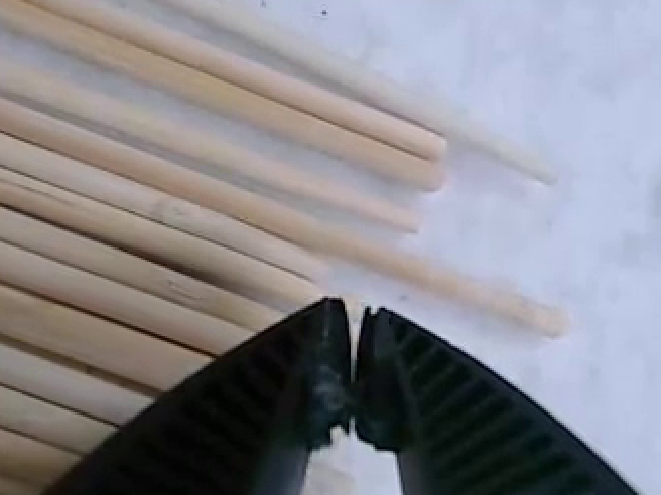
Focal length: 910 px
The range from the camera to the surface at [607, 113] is 19.3 centimetres.
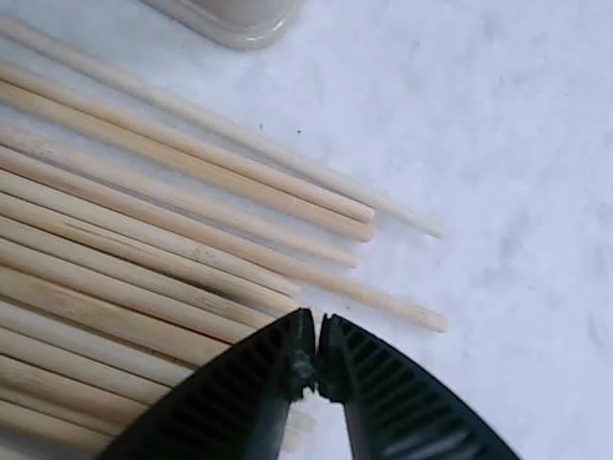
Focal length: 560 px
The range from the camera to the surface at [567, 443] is 17.9 centimetres.
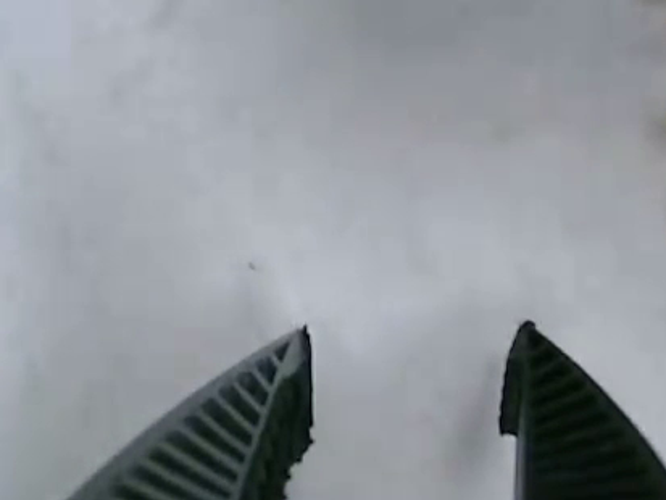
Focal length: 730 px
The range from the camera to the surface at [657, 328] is 12.3 centimetres.
